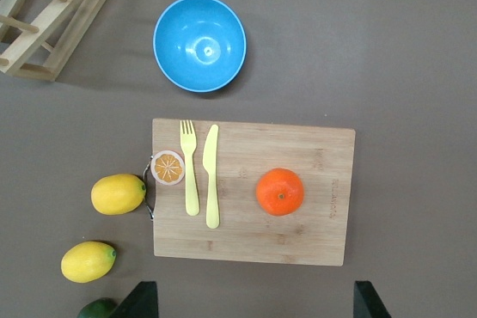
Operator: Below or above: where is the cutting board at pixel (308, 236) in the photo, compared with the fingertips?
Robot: The cutting board at pixel (308, 236) appears above the fingertips in the photo.
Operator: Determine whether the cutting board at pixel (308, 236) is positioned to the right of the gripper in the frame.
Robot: yes
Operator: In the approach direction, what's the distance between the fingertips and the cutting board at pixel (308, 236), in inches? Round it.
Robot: The cutting board at pixel (308, 236): 16 in.
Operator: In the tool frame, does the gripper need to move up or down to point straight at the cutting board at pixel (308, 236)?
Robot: Go down.
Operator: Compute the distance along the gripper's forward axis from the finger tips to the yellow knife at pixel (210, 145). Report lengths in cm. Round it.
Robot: 38 cm forward.
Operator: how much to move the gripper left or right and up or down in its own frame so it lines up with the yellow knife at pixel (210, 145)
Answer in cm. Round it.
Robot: Move the gripper 10 cm to the left and 6 cm up.
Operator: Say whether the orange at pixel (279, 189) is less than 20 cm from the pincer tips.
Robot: no
